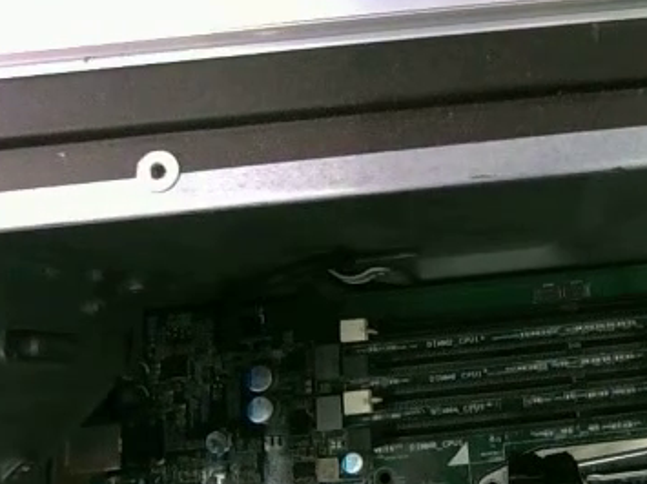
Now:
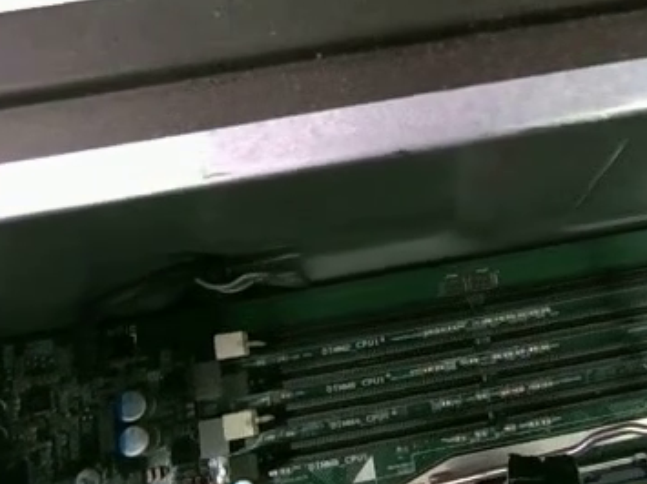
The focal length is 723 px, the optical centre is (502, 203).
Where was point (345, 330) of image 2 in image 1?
[449, 326]
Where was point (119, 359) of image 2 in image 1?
[248, 336]
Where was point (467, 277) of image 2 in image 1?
[562, 287]
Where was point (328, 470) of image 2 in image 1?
[427, 451]
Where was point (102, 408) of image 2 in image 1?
[231, 378]
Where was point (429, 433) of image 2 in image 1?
[520, 426]
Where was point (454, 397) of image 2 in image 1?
[545, 395]
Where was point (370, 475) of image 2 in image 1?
[464, 460]
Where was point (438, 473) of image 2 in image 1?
hidden
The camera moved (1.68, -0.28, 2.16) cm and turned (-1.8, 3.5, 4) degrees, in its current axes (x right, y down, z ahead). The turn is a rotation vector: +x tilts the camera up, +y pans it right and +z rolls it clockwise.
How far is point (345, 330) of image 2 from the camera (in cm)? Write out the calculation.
Match in image 1: (449, 326)
Lens distortion: small
Without the rotation = (449, 326) rotated by (1.8, -3.5, -4) degrees = (413, 308)
Disparity in x = 413 - 345 = 68 px
Pixels from centre = 413 - 502 = -89 px
Depth = (focal length · move right - pixels from centre · move ahead) / disparity = (723 · 1.68 - (-89) · 2.16) / 68 = (1214.64 - (-192.24)) / 68 = 1406.88 / 68 = 20.7 cm
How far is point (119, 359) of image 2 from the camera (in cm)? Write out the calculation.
Match in image 1: (248, 336)
Lens distortion: small
Without the rotation = (248, 336) rotated by (1.8, -3.5, -4) degrees = (208, 335)
Disparity in x = 208 - 119 = 89 px
Pixels from centre = 208 - 502 = -294 px
Depth = (focal length · move right - pixels from centre · move ahead) / disparity = (723 · 1.68 - (-294) · 2.16) / 89 = (1214.64 - (-635.04)) / 89 = 1849.68 / 89 = 20.8 cm
